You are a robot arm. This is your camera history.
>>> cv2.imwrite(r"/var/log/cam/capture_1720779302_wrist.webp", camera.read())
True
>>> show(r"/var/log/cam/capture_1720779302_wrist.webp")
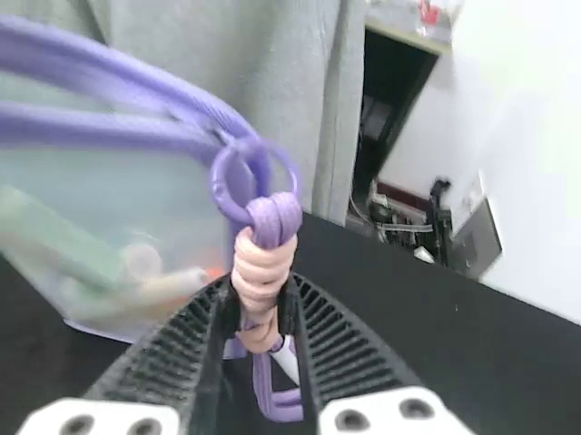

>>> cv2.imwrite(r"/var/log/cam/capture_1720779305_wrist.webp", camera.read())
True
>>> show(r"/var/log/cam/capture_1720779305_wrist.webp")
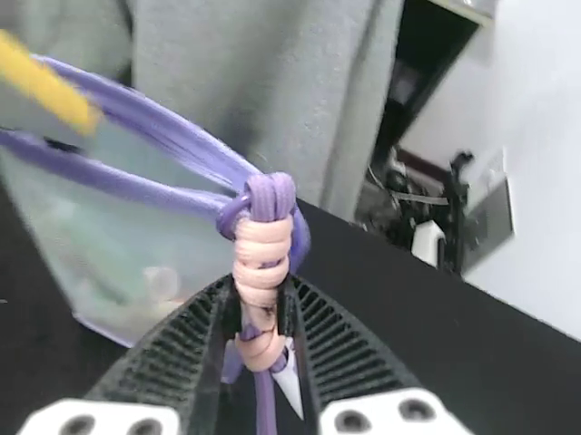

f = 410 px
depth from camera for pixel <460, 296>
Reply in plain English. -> The depth at pixel <460, 296> is 41 cm.
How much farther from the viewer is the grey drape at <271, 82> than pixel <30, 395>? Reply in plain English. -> The depth of the grey drape at <271, 82> exceeds that of pixel <30, 395> by 28 cm.
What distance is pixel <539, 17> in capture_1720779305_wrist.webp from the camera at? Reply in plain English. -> The camera sees pixel <539, 17> in capture_1720779305_wrist.webp at a depth of 127 cm.
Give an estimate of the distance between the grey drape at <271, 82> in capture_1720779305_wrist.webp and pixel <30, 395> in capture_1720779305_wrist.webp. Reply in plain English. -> distance from the grey drape at <271, 82> in capture_1720779305_wrist.webp to pixel <30, 395> in capture_1720779305_wrist.webp is roughly 43 cm
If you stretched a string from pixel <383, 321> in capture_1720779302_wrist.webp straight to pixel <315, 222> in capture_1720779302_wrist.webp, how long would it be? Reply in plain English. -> Pixel <383, 321> in capture_1720779302_wrist.webp and pixel <315, 222> in capture_1720779302_wrist.webp sit about 12 cm from each other.
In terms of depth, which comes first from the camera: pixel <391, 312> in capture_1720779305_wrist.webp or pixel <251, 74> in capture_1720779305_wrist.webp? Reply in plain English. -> Of pixel <391, 312> in capture_1720779305_wrist.webp and pixel <251, 74> in capture_1720779305_wrist.webp, the camera is closer to pixel <391, 312> in capture_1720779305_wrist.webp.
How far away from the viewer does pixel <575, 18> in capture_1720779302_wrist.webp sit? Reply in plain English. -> Measured from the camera, pixel <575, 18> in capture_1720779302_wrist.webp is 112 cm away.
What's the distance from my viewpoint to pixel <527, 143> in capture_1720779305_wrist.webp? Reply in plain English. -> The distance between the lens and pixel <527, 143> in capture_1720779305_wrist.webp is 128 cm.
